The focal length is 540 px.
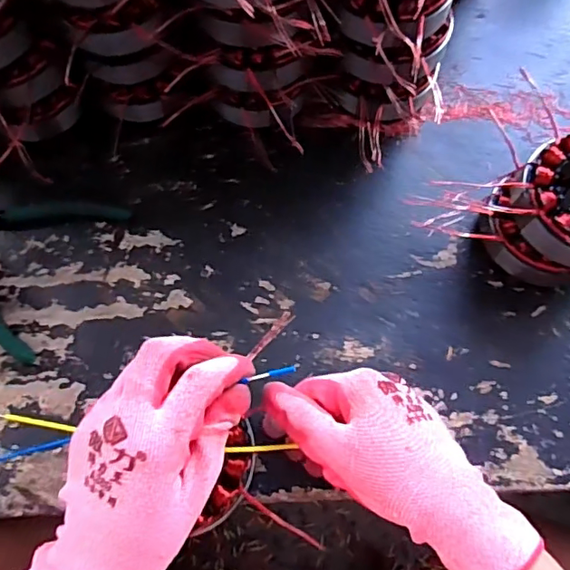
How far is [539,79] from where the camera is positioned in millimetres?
466

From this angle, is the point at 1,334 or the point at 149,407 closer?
the point at 149,407

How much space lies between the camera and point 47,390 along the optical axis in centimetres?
36.5

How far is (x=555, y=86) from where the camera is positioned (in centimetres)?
46.4

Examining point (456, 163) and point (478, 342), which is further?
point (456, 163)

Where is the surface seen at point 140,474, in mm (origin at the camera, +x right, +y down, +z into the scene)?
(-68, 88, 251)

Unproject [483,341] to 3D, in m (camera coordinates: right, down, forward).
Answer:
(0.139, 0.039, 0.389)

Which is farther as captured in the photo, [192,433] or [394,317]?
[394,317]

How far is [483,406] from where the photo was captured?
37.2cm

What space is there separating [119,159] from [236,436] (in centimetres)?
24.8

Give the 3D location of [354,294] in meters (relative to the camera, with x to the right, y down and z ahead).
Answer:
(0.050, 0.005, 0.400)

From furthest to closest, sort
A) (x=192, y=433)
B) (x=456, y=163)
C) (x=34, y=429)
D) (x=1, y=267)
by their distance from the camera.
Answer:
1. (x=456, y=163)
2. (x=1, y=267)
3. (x=34, y=429)
4. (x=192, y=433)

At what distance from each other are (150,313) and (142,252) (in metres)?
0.05

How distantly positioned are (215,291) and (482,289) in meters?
0.20

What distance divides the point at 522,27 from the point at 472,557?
445 mm

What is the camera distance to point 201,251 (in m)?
0.41

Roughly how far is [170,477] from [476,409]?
8.49 inches

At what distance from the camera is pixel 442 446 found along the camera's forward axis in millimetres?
283

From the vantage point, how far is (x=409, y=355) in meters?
0.38

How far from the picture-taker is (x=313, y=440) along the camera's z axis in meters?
0.29

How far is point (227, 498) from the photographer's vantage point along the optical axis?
1.019 ft

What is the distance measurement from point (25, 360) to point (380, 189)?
0.967 feet

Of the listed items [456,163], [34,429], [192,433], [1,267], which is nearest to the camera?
[192,433]
